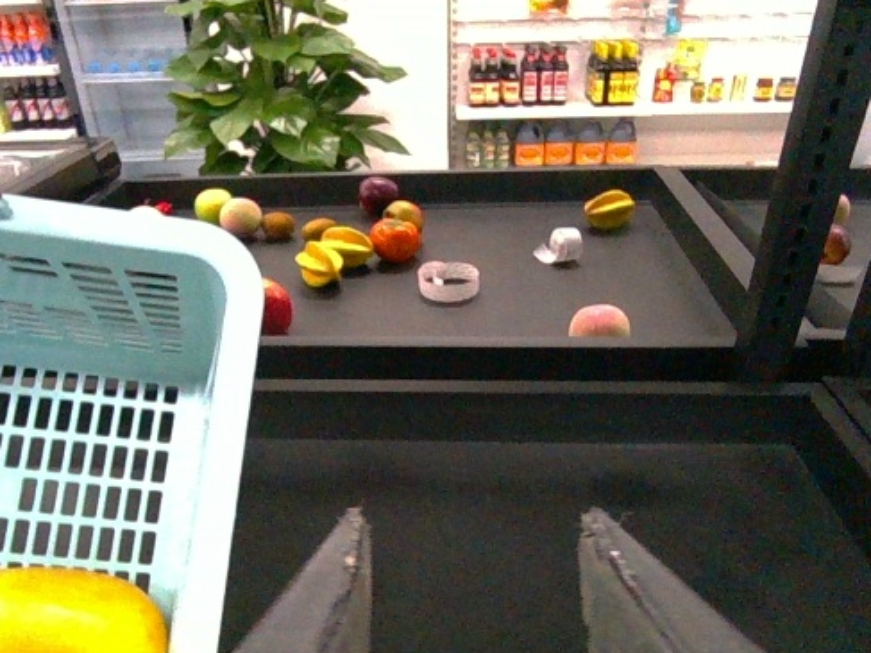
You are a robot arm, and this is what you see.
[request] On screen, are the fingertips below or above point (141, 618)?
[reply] The fingertips appear above point (141, 618) in the frame.
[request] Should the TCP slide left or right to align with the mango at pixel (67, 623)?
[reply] Left!
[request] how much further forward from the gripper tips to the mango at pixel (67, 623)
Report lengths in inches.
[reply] I'd say 8.5 inches.
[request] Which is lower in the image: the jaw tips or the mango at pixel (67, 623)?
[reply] The mango at pixel (67, 623) is lower in the image.
